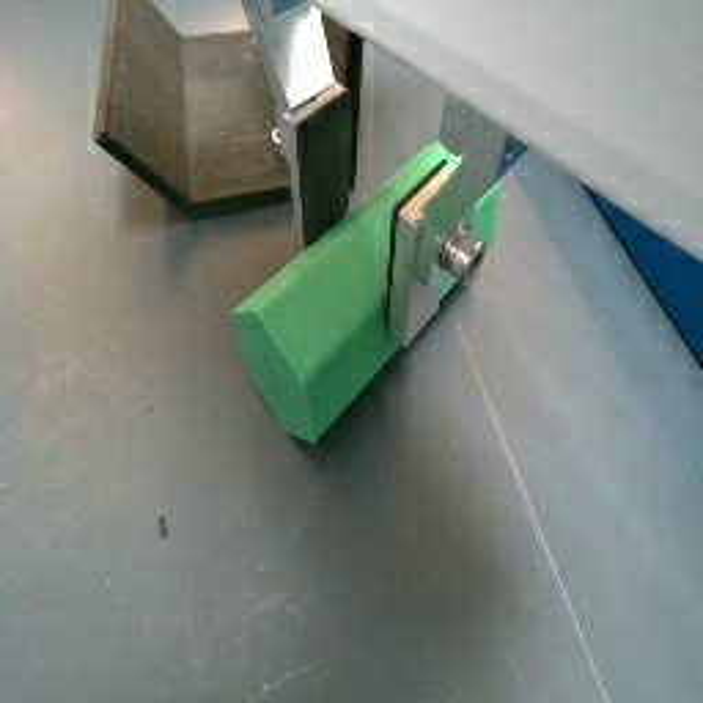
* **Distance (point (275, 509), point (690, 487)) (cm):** 14
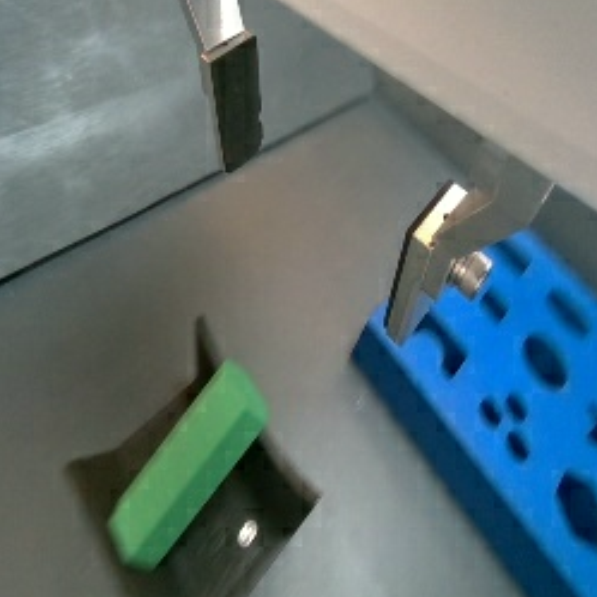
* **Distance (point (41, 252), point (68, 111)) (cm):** 10
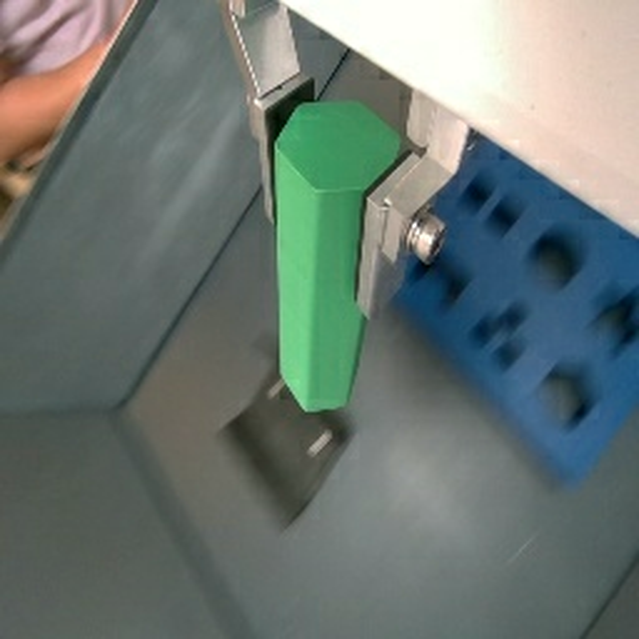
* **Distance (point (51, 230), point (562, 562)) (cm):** 65
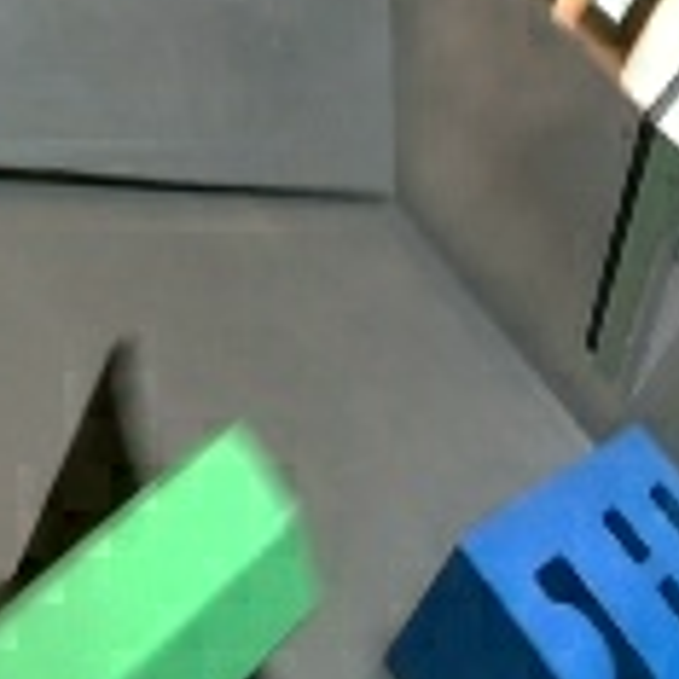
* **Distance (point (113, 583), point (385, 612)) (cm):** 20
